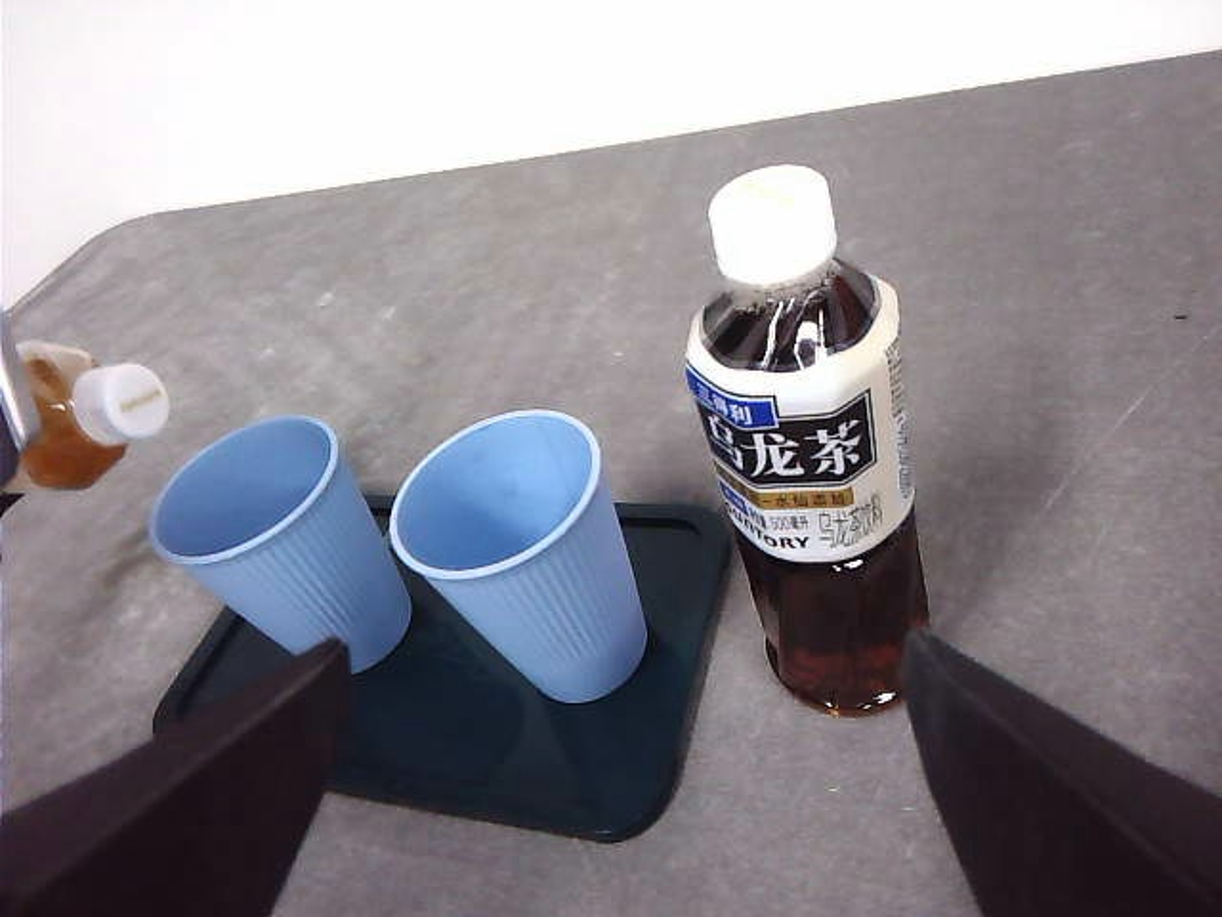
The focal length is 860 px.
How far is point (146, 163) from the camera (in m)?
0.888
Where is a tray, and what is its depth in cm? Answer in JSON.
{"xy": [451, 734], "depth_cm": 37.2}
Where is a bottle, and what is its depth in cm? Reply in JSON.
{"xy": [795, 371], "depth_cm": 22.1}
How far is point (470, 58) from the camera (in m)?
0.726
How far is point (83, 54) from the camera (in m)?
0.809
